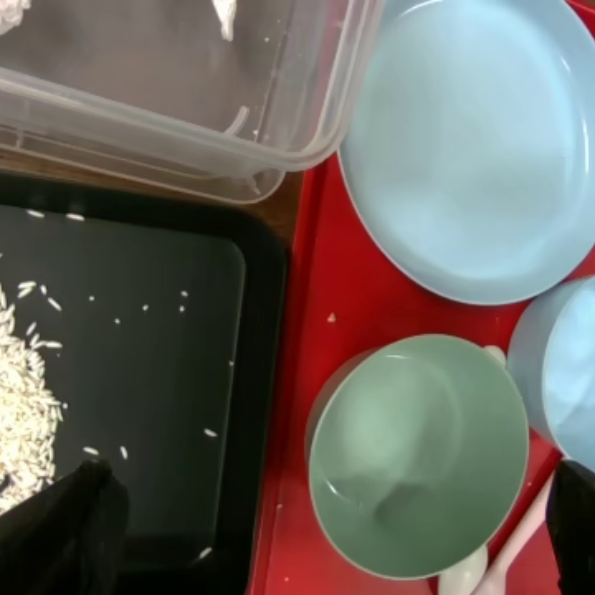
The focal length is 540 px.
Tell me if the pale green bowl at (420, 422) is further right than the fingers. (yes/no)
yes

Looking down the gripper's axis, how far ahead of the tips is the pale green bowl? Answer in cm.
17.3

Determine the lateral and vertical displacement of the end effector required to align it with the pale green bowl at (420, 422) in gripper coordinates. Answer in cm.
4.7 right, 12.5 down

